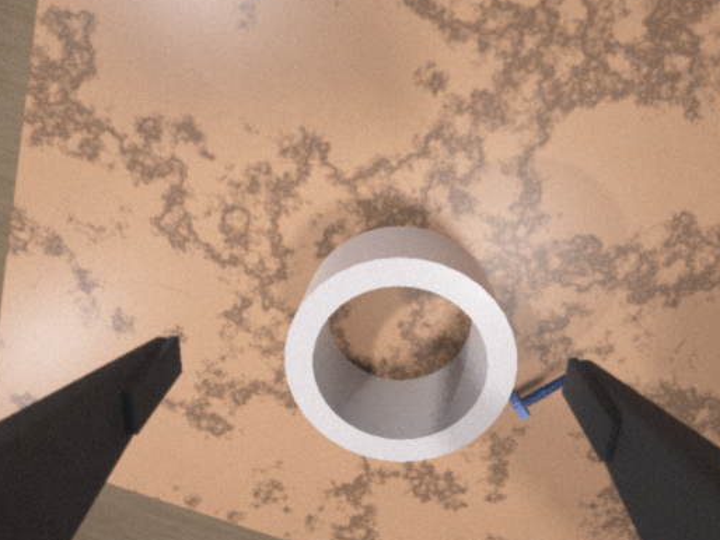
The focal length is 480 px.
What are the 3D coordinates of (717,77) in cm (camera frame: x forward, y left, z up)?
(20.4, -15.6, 8.4)

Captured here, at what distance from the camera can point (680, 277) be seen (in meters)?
0.237

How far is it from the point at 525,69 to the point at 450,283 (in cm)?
10.2

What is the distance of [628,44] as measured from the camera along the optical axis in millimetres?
202

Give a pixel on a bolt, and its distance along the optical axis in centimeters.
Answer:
(534, 396), 25.7 centimeters

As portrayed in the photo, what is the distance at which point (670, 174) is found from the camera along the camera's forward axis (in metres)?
0.220

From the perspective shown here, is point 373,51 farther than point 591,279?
No

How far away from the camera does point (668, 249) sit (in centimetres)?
23.2

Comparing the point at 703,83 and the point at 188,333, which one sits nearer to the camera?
the point at 703,83

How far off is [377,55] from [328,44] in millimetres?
22

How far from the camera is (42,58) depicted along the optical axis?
22.4 cm

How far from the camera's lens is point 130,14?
0.215 m

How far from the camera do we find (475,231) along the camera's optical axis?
237 millimetres

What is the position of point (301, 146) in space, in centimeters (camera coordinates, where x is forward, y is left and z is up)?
(22.9, 2.8, 5.9)

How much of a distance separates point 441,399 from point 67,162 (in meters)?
0.219

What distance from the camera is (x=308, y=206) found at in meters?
0.239

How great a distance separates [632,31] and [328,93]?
134 millimetres
